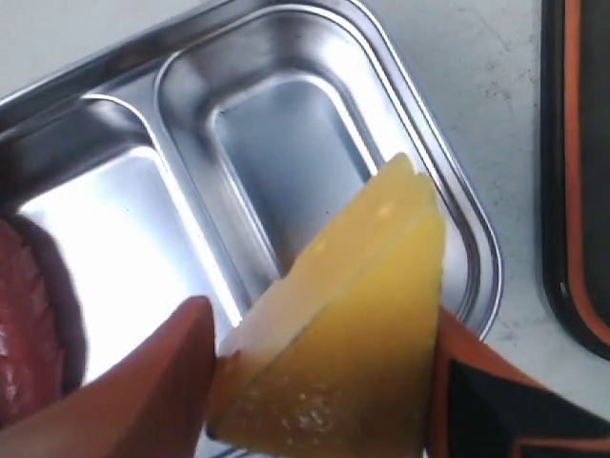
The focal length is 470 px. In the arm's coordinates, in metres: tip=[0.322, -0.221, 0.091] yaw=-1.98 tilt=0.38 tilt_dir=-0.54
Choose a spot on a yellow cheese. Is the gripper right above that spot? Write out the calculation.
Yellow cheese: at (347, 334)
Where the gripper would land: (310, 332)
Error right in the image ≈ 0.006 m
Error up in the image ≈ 0.007 m
Image right, in the arm's axes = (cos(yaw), sin(yaw)) = (cos(-1.98), sin(-1.98)) = (-0.398, -0.917)
Image up, in the arm's axes = (-sin(yaw), cos(yaw)) = (0.917, -0.398)
Move = error right × image right + error up × image up = 0.006 × (-0.398, -0.917) + 0.007 × (0.917, -0.398) = (0.004, -0.008) m
Target = tip + move = (0.322, -0.221) + (0.004, -0.008) = (0.326, -0.229) m
Length of the move = √(0.004² + (-0.008)²) = 0.009 m
Lined up (within 0.02 m)? 0.009 < 0.02, so yes
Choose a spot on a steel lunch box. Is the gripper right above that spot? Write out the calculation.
Steel lunch box: at (473, 251)
Where the gripper would land: (310, 332)
Error right in the image ≈ 0.060 m
Error up in the image ≈ 0.018 m
Image right, in the arm's axes = (cos(yaw), sin(yaw)) = (cos(-1.98), sin(-1.98)) = (-0.398, -0.917)
Image up, in the arm's axes = (-sin(yaw), cos(yaw)) = (0.917, -0.398)
Move = error right × image right + error up × image up = 0.060 × (-0.398, -0.917) + 0.018 × (0.917, -0.398) = (-0.007, -0.062) m
Target = tip + move = (0.322, -0.221) + (-0.007, -0.062) = (0.315, -0.283) m
Length of the move = √((-0.007)² + (-0.062)²) = 0.062 m
Lined up (within 0.02 m)? 0.062 ≥ 0.02, so no
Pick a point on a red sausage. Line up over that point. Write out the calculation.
Red sausage: at (22, 324)
Where the gripper would land: (310, 332)
Error right in the image ≈ -0.113 m
Error up in the image ≈ -0.014 m
Image right, in the arm's axes = (cos(yaw), sin(yaw)) = (cos(-1.98), sin(-1.98)) = (-0.398, -0.917)
Image up, in the arm's axes = (-sin(yaw), cos(yaw)) = (0.917, -0.398)
Move = error right × image right + error up × image up = -0.113 × (-0.398, -0.917) + (-0.014) × (0.917, -0.398) = (0.032, 0.109) m
Target = tip + move = (0.322, -0.221) + (0.032, 0.109) = (0.354, -0.112) m
Length of the move = √(0.032² + 0.109²) = 0.114 m
Lined up already (within 0.02 m)? 0.114 ≥ 0.02, so no
